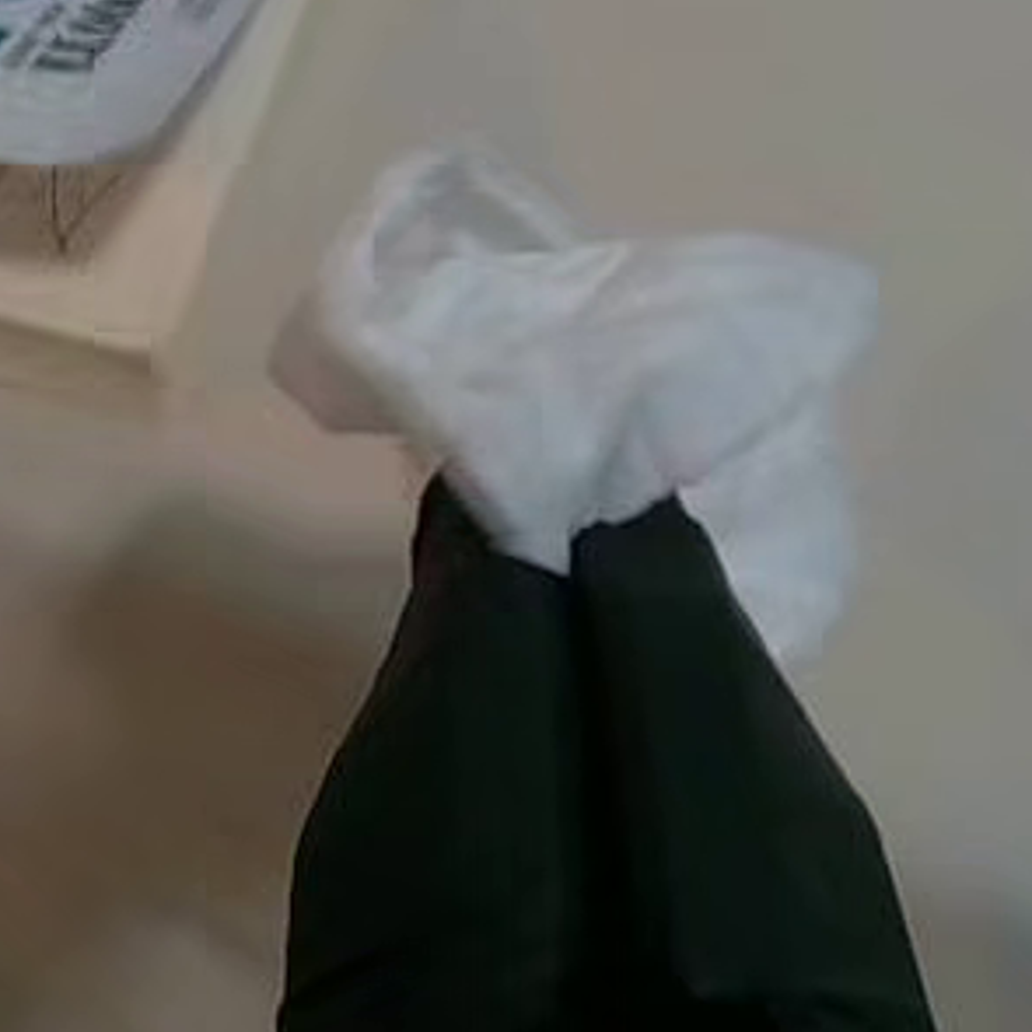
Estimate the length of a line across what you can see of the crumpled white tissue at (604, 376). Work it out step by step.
Physical span ≈ 4.2 cm
Edge pixels: (327, 264), (842, 473)
Apparent span = √((842 − 327)² + (473 − 264)²) = 556 px
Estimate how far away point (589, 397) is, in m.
0.089
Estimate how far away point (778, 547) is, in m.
0.105
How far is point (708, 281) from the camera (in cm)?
9.9
